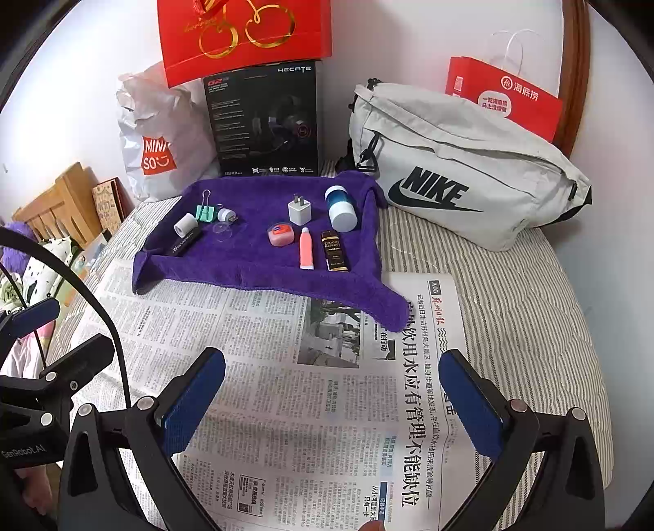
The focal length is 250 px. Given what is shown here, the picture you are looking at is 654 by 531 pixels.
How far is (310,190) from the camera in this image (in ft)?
1.305

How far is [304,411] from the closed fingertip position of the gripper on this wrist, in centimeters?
11.1

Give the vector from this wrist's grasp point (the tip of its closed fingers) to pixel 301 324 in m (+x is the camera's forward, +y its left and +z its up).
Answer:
(0.133, 0.033, -0.013)

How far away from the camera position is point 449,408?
19.3 cm

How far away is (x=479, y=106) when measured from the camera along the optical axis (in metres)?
0.269

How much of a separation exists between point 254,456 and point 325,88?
1.915ft

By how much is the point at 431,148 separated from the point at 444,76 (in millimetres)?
243

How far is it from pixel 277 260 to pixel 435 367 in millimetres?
224

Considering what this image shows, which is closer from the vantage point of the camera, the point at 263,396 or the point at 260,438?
the point at 260,438

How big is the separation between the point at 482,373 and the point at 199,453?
0.290 meters

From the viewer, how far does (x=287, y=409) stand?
20.1 centimetres

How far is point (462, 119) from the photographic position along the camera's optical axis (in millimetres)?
286

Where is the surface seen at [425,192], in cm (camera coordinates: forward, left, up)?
(32.9, -13.4, 12.3)

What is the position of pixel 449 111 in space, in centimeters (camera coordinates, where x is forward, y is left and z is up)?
(28.3, -17.3, 24.7)

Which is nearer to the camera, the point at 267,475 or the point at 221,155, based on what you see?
the point at 267,475

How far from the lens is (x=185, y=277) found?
29.3 centimetres

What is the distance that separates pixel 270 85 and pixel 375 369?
1.469 ft

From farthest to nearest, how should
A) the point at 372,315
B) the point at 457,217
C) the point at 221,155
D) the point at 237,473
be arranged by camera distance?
the point at 221,155 → the point at 457,217 → the point at 372,315 → the point at 237,473

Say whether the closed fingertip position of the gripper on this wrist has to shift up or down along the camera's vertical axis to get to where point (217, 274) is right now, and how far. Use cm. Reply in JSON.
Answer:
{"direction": "up", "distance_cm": 4.1}

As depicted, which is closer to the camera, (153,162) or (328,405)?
(328,405)

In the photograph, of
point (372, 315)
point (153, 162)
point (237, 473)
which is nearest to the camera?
point (237, 473)

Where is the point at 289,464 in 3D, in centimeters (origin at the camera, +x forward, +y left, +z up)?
(16.7, 3.6, -15.7)

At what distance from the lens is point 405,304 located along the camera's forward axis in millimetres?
248

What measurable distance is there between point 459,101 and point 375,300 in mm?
323

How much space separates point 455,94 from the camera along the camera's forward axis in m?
0.316

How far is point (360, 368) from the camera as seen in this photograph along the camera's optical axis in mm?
229

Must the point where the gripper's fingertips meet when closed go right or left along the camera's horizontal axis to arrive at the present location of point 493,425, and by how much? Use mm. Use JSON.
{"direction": "right", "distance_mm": 50}
